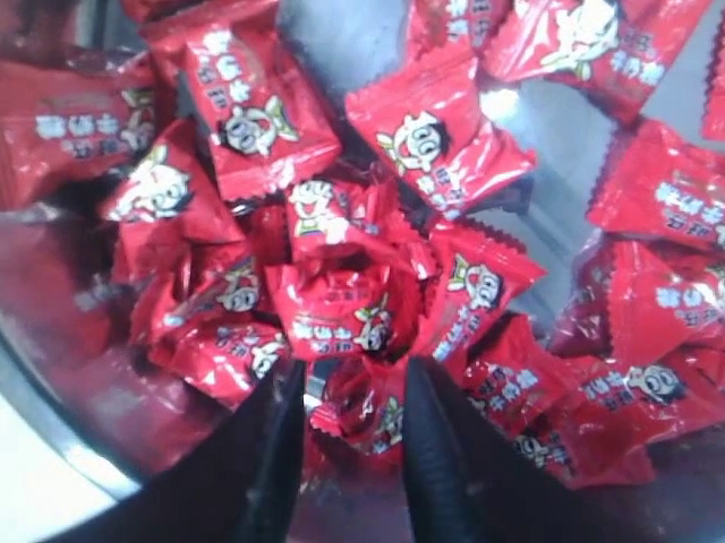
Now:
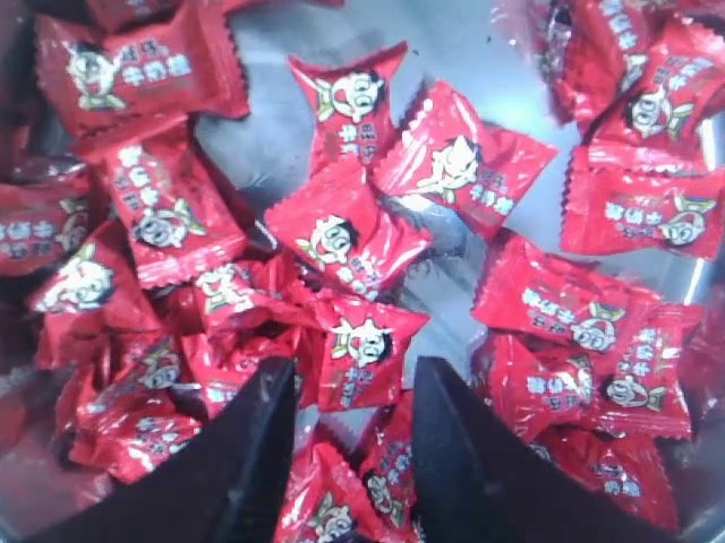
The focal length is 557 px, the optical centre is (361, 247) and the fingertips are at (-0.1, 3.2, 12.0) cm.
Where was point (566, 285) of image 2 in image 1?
[716, 176]
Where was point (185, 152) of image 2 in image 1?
[275, 39]
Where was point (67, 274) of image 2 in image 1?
[139, 179]
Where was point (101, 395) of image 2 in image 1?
[180, 306]
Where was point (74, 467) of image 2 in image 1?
[152, 371]
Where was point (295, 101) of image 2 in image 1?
out of view
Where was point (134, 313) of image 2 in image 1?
[215, 223]
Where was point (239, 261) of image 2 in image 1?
[336, 182]
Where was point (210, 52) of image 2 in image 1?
out of view
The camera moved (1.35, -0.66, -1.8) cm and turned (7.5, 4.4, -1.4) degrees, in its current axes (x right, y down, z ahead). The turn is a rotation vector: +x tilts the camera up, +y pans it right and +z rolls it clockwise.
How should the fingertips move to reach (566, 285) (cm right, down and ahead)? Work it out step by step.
In image 1: (716, 176)
Lens distortion: small
Corrected for the turn = (716, 176) rotated by (-7.5, -4.4, 1.4) degrees = (657, 259)
Disparity in x = 657 - 566 = 91 px
Pixels from centre = 657 - 361 = 296 px
Depth = (focal length * move right - pixels from centre * move ahead) / disparity = (557 * 1.35 - 296 * (-1.8)) / 91 = (751.95 - (-532.8)) / 91 = 1284.75 / 91 = 14.1 cm
Right of the camera = (x - centre x) * depth / focal length = (566 - 361) * 14.1 / 557 = 5.2 cm
Down from the camera = (y - centre y) * depth / focal length = (285 - 247) * 14.1 / 557 = 1.0 cm
From the fingertips = (right, down, depth) - fingertips = (5.2, 1.0, 14.1) - (-0.1, 3.2, 12.0) = (5.3, -2.2, 2.1) cm
Between the fingers? no
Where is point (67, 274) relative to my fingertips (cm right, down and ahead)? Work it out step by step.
In image 1: (139, 179)
Lens distortion: small
Corrected for the turn = (139, 179) rotated by (-7.5, -4.4, 1.4) degrees = (91, 245)
Disparity in y = 245 - 274 = -29 px
Pixels from centre = 245 - 247 = -2 px
Depth = (focal length * move down - pixels from centre * move ahead) / disparity = (557 * (-0.66) - (-2) * (-1.8)) / (-29) = (-367.62 - 3.6) / (-29) = -371.22 / (-29) = 12.8 cm
Right of the camera = (x - centre x) * depth / focal length = (67 - 361) * 12.8 / 557 = -6.8 cm
Down from the camera = (y - centre y) * depth / focal length = (274 - 247) * 12.8 / 557 = 0.6 cm
From the fingertips = (right, down, depth) - fingertips = (-6.8, 0.6, 12.8) - (-0.1, 3.2, 12.0) = (-6.7, -2.6, 0.8) cm
Between the fingers? no
